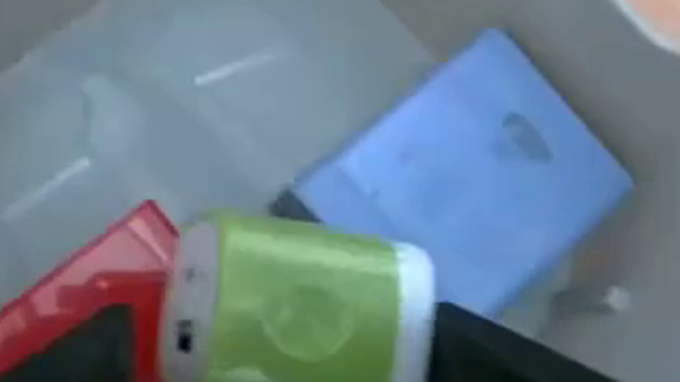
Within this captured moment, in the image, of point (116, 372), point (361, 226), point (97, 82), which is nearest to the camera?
point (116, 372)

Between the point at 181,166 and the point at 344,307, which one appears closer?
the point at 344,307

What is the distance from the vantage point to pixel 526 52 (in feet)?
0.506

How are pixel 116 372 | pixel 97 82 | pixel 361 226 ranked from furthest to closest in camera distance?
pixel 97 82 → pixel 361 226 → pixel 116 372

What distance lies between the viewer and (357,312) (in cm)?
9.7

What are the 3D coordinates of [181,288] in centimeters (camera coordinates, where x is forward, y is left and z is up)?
(9.7, 2.3, -1.4)

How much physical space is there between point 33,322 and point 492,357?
6.7 cm

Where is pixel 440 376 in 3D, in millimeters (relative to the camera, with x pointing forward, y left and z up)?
(101, -14, -26)

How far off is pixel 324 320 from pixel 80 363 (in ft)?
0.110

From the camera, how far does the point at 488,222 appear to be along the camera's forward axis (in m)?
0.138

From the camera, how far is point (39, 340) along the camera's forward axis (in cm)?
10.1

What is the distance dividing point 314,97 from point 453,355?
0.281 ft

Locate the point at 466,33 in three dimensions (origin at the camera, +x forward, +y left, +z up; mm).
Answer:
(164, -27, 35)

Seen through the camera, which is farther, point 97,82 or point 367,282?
point 97,82

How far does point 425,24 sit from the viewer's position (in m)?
0.173

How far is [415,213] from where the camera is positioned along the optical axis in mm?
135

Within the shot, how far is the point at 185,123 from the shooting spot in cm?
15.7

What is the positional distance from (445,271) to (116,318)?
0.064m

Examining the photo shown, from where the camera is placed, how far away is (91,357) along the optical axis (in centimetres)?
8.0

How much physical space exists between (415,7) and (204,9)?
0.163 feet

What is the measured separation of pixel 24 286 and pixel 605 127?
12.4 centimetres

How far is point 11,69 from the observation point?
5.80 inches

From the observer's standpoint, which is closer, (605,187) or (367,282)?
(367,282)
